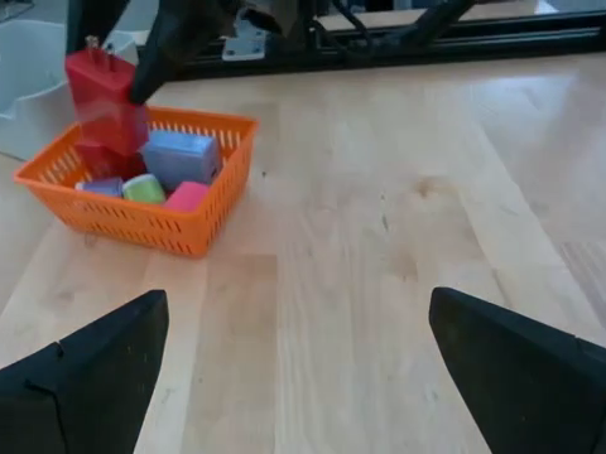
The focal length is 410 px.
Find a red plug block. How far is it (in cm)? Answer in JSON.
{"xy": [100, 73], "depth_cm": 25.2}
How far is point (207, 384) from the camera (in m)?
0.229
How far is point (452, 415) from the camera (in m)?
0.205
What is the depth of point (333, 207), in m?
0.318
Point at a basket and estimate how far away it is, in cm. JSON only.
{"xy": [145, 225], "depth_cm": 28.1}
